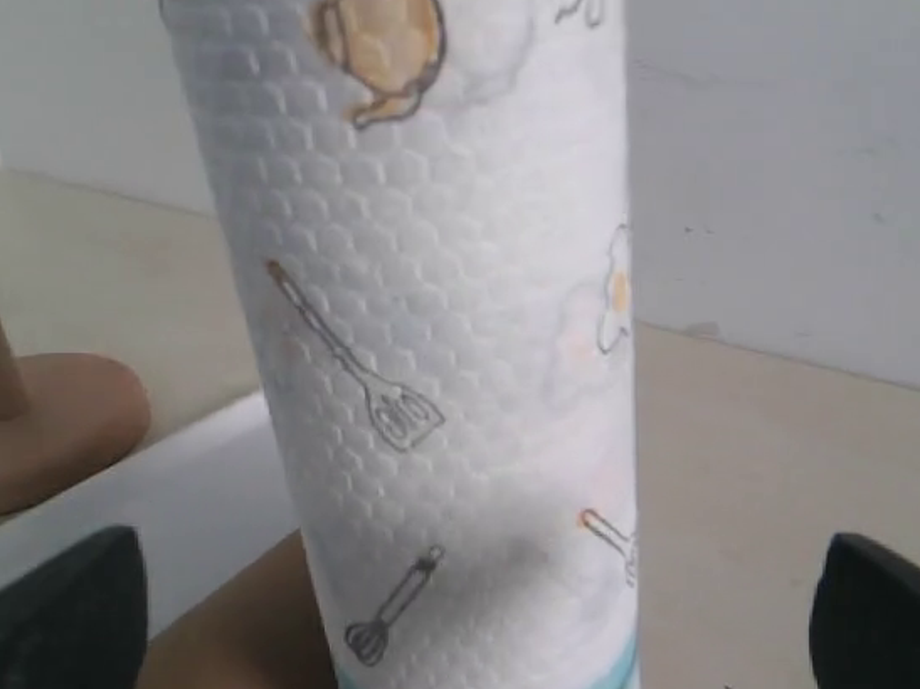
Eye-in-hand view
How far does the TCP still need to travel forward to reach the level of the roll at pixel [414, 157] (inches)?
That'd be 1.0 in.
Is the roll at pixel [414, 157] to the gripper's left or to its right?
The answer is left.
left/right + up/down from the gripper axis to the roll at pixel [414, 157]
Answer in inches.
Move the gripper 0.4 in left and 2.3 in up.
